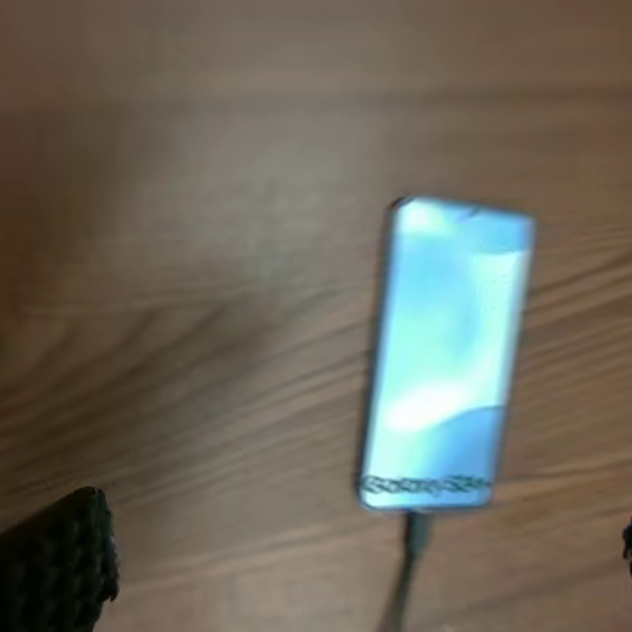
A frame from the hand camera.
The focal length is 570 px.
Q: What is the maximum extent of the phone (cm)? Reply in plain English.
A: It comes to about 15.9 cm.
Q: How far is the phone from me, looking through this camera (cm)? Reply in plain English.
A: Roughly 28.3 cm.
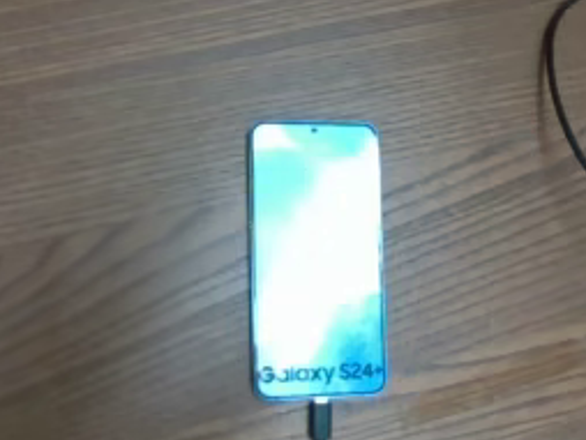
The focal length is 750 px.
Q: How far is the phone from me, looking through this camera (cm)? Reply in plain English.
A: Roughly 42.7 cm.
